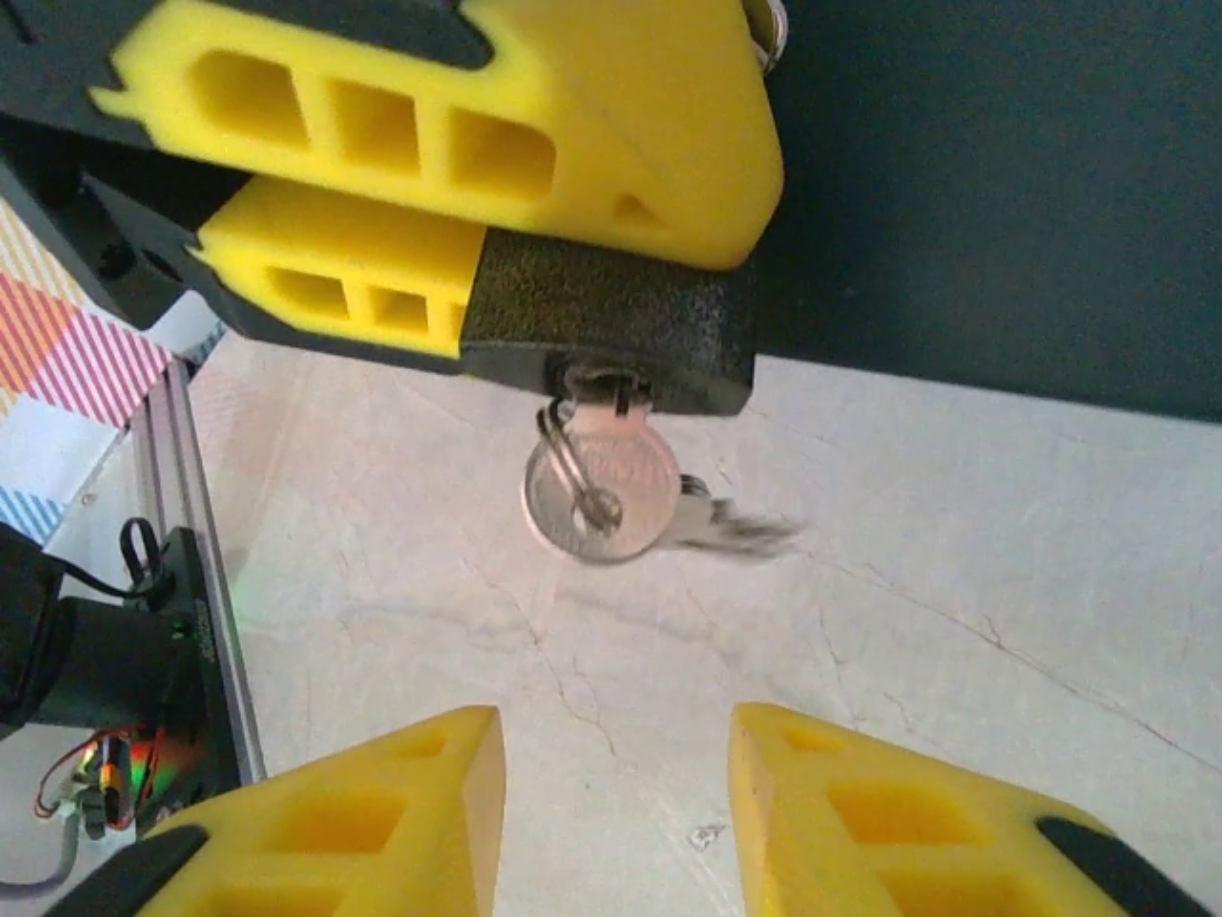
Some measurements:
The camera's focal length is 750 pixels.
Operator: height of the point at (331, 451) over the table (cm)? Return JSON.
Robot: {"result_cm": 0.0}
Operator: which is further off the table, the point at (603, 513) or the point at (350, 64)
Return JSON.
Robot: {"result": "point at (350, 64)"}
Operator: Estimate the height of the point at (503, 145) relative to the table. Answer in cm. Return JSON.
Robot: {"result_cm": 16.4}
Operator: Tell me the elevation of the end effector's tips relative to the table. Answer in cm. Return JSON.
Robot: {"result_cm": 11.9}
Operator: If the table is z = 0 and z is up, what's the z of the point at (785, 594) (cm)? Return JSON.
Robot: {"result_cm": 0.0}
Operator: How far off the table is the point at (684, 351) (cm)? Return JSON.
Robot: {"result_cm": 14.0}
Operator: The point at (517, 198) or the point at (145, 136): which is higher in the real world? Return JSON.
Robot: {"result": "point at (145, 136)"}
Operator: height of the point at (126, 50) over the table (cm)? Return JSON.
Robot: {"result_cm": 19.0}
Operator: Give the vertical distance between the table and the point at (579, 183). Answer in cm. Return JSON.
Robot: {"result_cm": 15.9}
